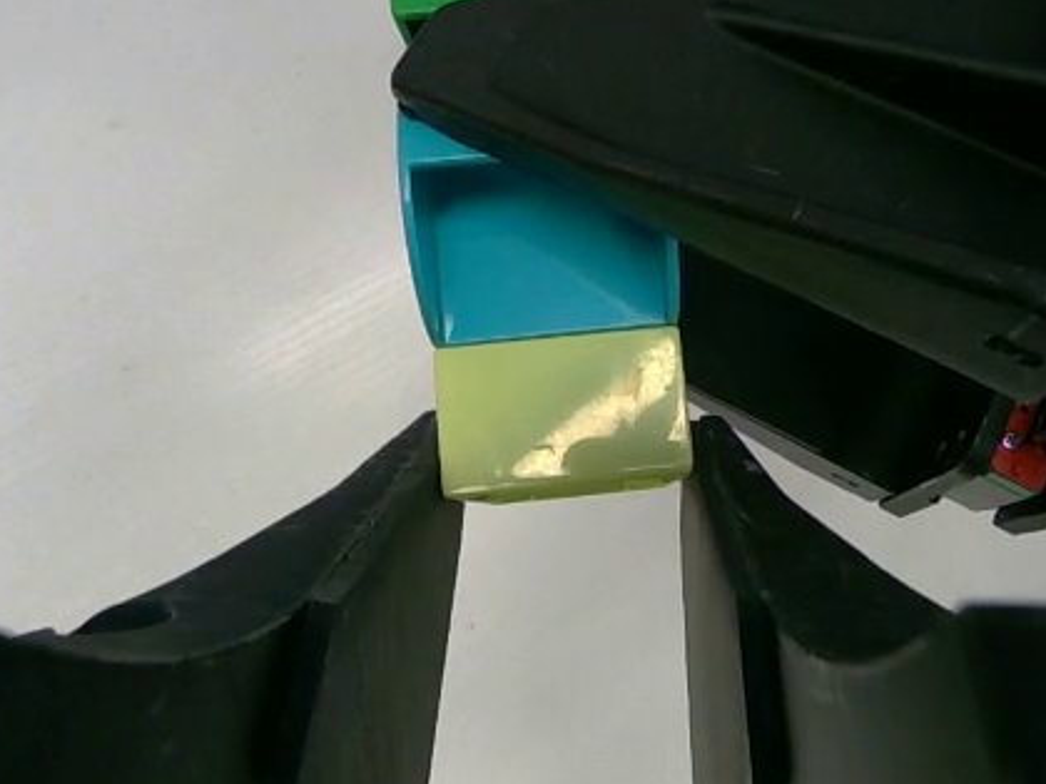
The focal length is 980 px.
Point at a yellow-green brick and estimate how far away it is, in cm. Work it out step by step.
Pixel: (556, 416)
Edges: (439, 428), (685, 404)
Span in the image = √((685 − 439)² + (428 − 404)²) = 247 px
Actual span ≈ 3.0 cm
Depth = focal length × actual span ÷ span in the image = 980 × 3.0 ÷ 247 = 11.9 cm
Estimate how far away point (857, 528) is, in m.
0.423
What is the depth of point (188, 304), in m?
0.318
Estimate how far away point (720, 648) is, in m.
0.085
